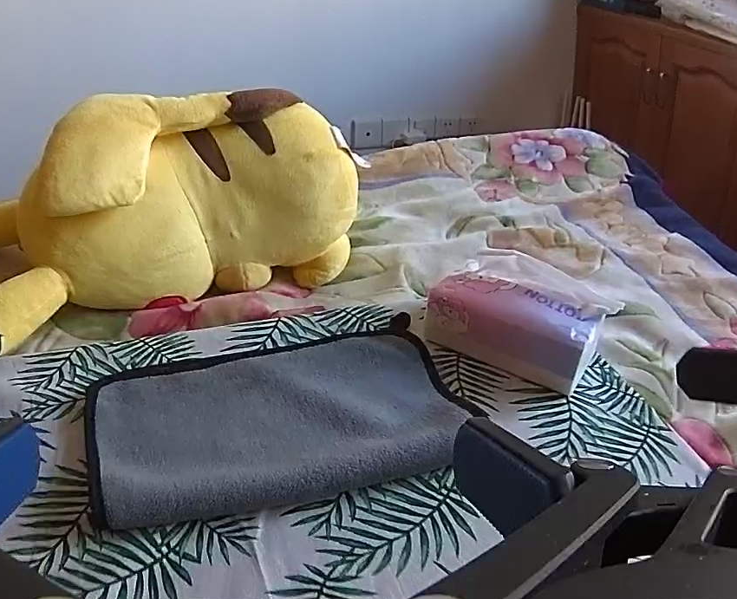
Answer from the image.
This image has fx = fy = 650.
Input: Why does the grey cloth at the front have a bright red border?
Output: Its border is black, not red.
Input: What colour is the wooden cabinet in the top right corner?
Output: The cabinet is reddish brown.
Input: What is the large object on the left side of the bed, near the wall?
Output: It is a big yellow plush toy lying on its side.
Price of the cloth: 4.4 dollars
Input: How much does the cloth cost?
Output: The cloth costs 4.4 dollars.
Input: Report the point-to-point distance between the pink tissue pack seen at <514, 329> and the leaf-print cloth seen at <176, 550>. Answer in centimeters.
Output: ~32cm.
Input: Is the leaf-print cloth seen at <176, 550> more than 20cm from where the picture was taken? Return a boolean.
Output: True
